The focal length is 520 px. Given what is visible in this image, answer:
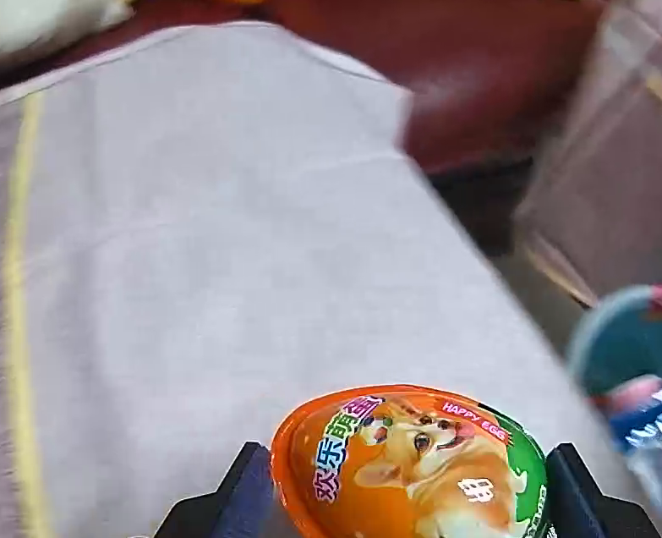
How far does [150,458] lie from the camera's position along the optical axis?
0.209 metres

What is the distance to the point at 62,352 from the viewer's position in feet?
0.798

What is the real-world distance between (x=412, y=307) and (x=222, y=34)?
0.329 m

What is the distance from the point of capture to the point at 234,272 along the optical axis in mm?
273

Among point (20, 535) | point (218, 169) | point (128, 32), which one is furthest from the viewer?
point (128, 32)

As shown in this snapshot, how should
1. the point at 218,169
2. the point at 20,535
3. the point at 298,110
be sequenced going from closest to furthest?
the point at 20,535 → the point at 218,169 → the point at 298,110

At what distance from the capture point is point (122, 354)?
0.790ft

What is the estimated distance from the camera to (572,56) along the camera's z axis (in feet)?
2.009

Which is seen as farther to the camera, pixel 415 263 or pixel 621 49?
pixel 621 49

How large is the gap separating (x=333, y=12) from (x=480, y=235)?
394mm

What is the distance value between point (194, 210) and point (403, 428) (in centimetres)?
23.3

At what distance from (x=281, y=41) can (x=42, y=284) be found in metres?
0.298

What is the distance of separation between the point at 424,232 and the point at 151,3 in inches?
24.45

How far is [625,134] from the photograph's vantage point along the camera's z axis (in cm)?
38.1

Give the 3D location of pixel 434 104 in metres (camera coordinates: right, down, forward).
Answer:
(0.111, -0.186, 0.554)

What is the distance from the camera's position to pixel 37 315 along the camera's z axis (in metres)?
0.258

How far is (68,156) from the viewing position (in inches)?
13.39

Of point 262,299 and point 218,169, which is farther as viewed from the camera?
point 218,169

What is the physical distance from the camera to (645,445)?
1.046 feet

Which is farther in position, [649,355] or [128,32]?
[128,32]

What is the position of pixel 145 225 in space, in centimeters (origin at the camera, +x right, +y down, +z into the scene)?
(-11.0, -2.7, 29.4)

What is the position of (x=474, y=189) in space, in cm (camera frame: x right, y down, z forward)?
(18.8, -10.8, 66.6)

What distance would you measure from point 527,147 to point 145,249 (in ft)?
1.643
